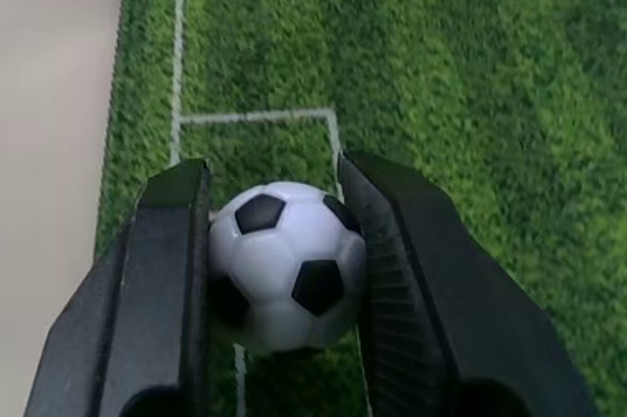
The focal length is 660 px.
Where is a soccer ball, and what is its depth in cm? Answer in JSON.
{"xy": [285, 265], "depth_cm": 8.1}
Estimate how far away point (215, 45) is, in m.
0.141
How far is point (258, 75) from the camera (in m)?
0.135
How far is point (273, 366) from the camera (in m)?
0.100
